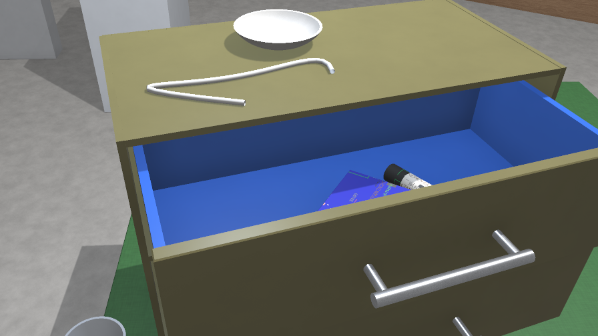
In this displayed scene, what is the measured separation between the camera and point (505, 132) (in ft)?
2.02

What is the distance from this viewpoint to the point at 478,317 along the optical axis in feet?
1.76

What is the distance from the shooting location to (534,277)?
52.9 cm

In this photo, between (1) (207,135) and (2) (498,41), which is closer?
(1) (207,135)

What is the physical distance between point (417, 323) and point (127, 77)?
0.36m

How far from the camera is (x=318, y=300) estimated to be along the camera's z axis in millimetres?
404

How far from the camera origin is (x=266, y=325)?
0.40m

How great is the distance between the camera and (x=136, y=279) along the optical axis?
2.652ft

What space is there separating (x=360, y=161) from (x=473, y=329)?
21.7 centimetres

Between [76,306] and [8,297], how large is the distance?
222 millimetres

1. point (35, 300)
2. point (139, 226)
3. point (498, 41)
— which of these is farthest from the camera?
point (35, 300)

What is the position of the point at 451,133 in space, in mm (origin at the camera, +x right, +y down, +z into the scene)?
(193, -44, 669)

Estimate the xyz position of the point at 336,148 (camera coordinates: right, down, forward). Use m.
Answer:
(0.044, -0.023, 0.618)

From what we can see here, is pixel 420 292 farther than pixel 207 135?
No

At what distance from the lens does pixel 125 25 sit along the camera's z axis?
7.523 ft

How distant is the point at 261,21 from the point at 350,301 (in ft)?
1.09

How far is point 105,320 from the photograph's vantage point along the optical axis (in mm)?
644

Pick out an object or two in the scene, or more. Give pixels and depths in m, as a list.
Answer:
- bowl (277,29): 0.592 m
